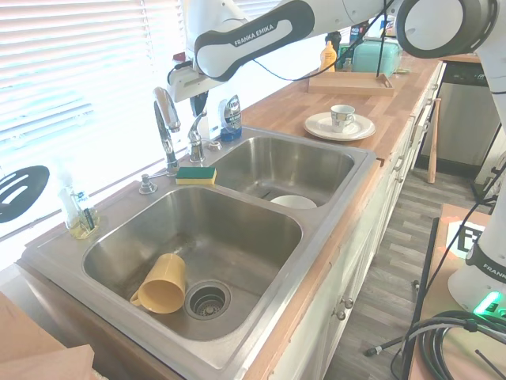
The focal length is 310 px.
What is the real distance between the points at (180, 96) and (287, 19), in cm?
35.5
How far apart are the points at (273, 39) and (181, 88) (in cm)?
29.8
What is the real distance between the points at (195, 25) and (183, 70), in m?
0.111
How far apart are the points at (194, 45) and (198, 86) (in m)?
0.113
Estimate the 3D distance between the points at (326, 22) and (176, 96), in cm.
40.1
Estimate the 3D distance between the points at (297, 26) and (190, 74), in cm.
31.9
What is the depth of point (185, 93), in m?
0.795
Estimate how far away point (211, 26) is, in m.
0.679
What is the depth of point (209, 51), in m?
0.612
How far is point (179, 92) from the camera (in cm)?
77.7
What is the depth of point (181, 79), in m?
0.751
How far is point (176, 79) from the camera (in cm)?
74.5
